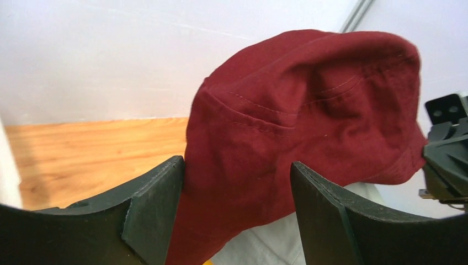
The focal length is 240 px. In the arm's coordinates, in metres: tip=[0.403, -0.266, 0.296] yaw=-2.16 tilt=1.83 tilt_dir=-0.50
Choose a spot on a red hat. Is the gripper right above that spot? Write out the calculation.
Red hat: pixel (291, 74)
Spot straight below the gripper: (237, 164)
Offset right in the picture ≈ 0.010 m
Offset up in the picture ≈ 0.014 m
Picture right, in the arm's axes = (cos(yaw), sin(yaw)) = (cos(-2.16), sin(-2.16)) = (-0.556, -0.831)
Picture up, in the arm's axes = (-sin(yaw), cos(yaw)) = (0.831, -0.556)
Move = offset right × picture right + offset up × picture up = 0.010 × (-0.556, -0.831) + 0.014 × (0.831, -0.556) = (0.006, -0.016) m
Target = tip + move = (0.403, -0.266) + (0.006, -0.016) = (0.409, -0.282) m
Length of the move = √(0.006² + (-0.016)²) = 0.017 m
Lined up (within 0.02 m)? 0.017 < 0.02, so yes
